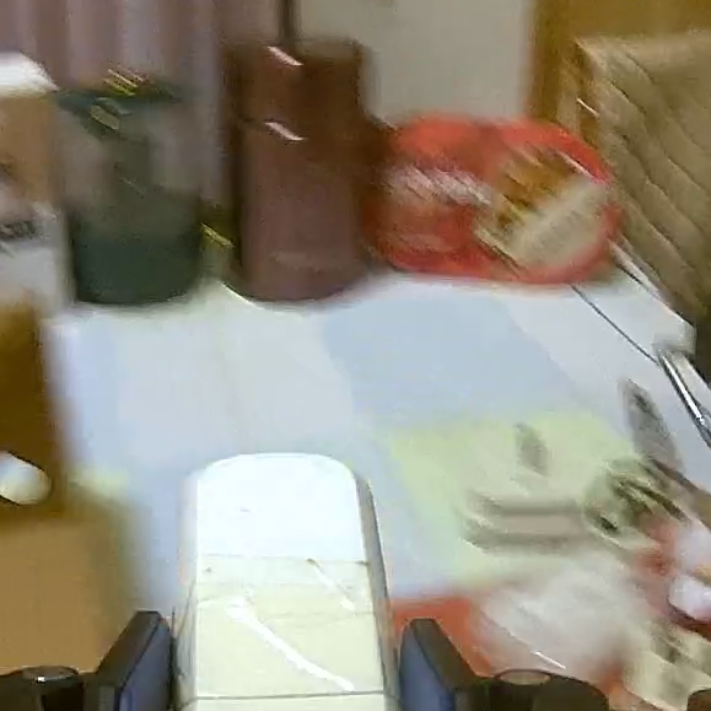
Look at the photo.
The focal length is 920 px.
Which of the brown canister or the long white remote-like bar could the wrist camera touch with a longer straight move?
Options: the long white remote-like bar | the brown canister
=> the brown canister
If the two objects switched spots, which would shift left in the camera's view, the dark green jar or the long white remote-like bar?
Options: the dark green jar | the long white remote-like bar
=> the long white remote-like bar
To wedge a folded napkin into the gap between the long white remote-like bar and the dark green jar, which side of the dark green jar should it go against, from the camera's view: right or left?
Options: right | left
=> right
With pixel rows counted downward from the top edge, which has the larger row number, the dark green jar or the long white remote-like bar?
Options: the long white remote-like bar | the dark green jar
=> the long white remote-like bar
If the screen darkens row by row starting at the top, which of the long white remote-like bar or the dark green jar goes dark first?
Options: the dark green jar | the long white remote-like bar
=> the dark green jar
